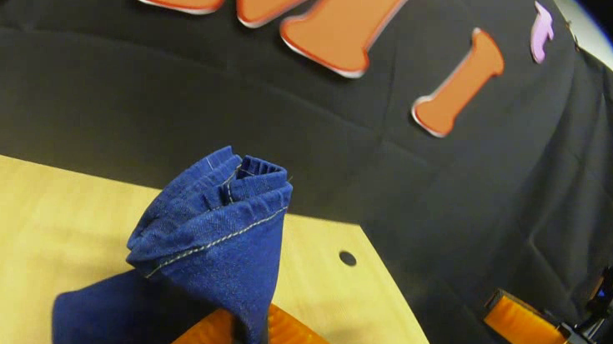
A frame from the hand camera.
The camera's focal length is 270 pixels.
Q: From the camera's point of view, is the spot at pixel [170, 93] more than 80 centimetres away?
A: No
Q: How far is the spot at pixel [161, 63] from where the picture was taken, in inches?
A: It's 12.5 inches away.
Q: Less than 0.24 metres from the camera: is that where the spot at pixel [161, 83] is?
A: No
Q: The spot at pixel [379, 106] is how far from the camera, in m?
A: 0.496 metres, roughly.
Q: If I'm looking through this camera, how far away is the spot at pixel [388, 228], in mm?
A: Maybe 727 millimetres.
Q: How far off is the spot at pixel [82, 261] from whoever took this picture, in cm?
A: It's about 25.7 centimetres away.
